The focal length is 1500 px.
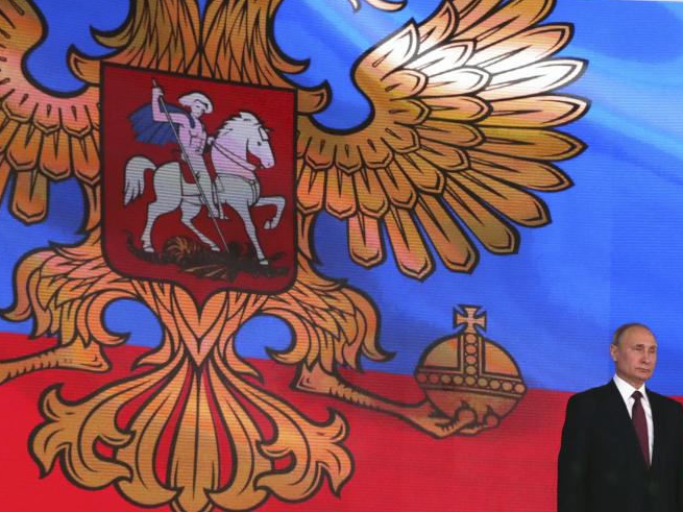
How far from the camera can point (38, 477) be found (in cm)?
844

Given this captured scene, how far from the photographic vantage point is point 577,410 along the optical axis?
4.13 meters

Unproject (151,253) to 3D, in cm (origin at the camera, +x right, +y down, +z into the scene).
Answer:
(-110, -1, 885)

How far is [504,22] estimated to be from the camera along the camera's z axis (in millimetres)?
9621

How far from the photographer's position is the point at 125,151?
886 cm

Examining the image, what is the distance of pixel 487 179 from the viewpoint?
371 inches

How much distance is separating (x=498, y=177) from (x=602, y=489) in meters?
5.50

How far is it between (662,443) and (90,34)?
5638mm

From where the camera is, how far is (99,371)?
8.68 metres

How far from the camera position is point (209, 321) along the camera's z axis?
890 cm

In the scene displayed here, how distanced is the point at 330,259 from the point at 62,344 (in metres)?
1.68

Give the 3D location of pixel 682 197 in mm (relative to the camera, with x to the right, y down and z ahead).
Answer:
(2177, -375, 9422)

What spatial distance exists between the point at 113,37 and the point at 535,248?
9.43 feet

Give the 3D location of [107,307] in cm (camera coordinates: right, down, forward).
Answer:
(-133, 29, 874)

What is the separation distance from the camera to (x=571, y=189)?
9463mm

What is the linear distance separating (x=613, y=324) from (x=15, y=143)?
12.4ft

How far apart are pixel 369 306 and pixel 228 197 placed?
1.08 metres

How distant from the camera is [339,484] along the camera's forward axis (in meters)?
8.98
